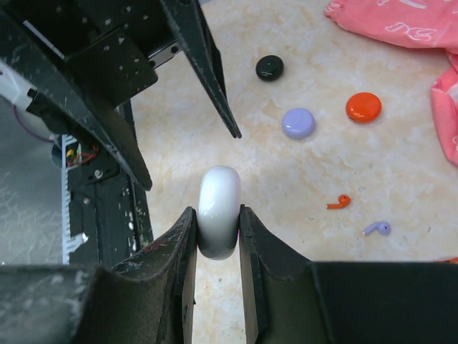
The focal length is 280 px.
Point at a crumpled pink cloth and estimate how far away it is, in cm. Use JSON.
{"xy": [386, 21], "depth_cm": 44.7}
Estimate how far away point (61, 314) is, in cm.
3.0
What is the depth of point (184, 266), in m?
0.088
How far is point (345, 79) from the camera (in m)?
0.455
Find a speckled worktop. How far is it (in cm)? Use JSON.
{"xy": [300, 179], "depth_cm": 40.9}
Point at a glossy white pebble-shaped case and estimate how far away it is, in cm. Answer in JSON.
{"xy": [219, 189], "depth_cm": 13.0}
